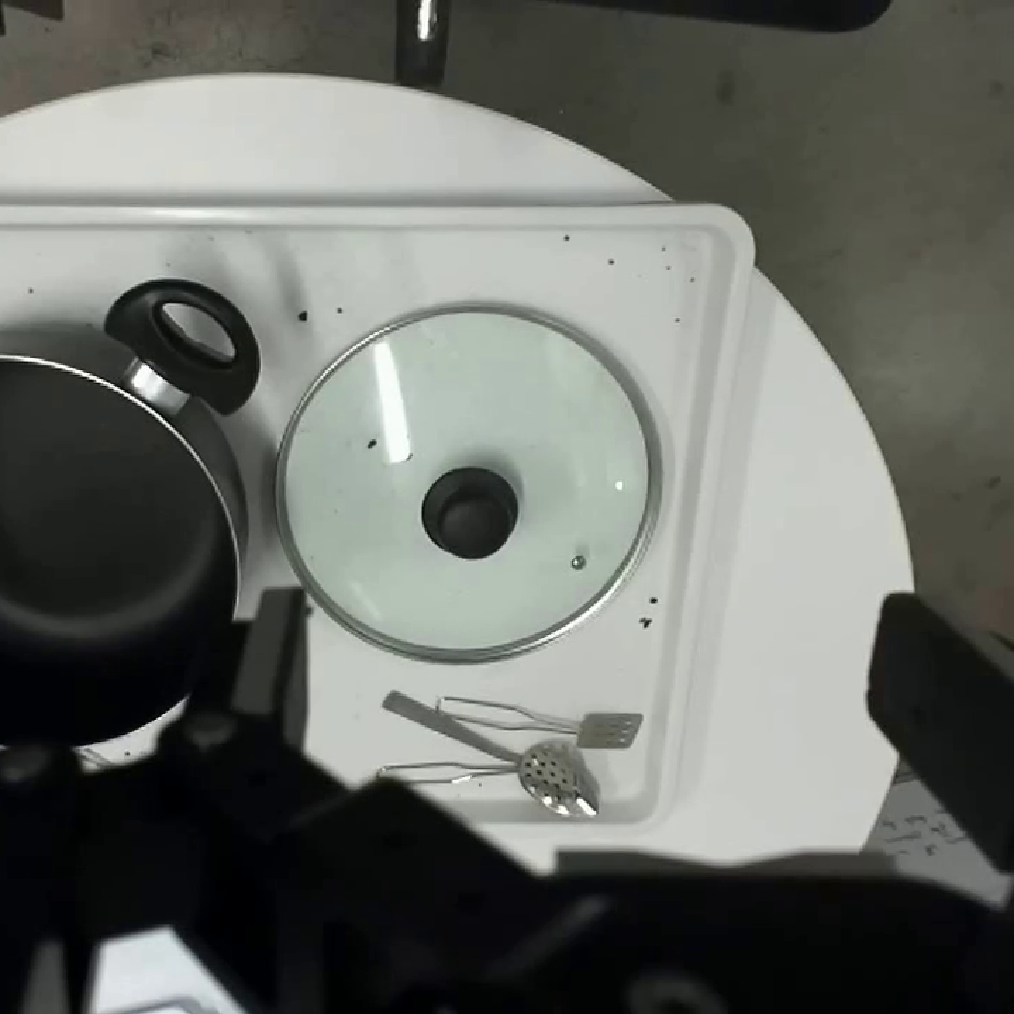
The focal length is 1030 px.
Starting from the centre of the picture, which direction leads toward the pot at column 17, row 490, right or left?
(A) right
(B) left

B

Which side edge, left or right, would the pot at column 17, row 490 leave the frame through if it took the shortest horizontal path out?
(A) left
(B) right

A

